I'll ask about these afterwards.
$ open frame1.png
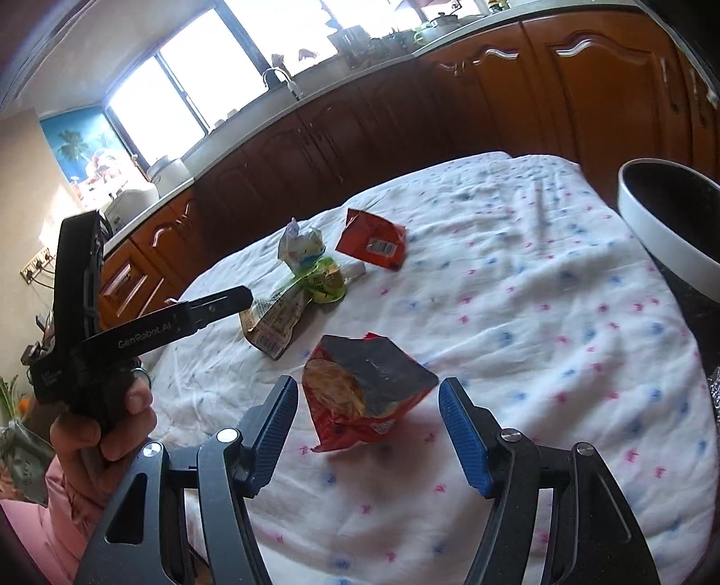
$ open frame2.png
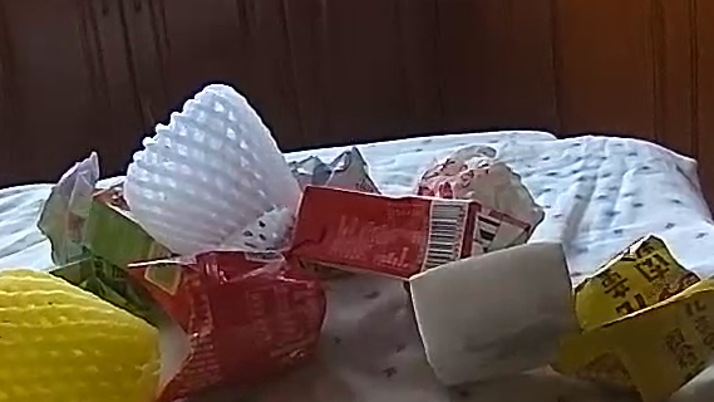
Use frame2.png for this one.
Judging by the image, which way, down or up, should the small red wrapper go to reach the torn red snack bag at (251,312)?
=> down
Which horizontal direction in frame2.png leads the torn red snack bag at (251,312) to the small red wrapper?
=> right
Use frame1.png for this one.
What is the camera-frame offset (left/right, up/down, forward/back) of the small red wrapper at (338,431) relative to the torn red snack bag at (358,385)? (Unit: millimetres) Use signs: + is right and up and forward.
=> (-11, -31, 12)
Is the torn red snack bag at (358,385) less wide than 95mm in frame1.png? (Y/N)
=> Y
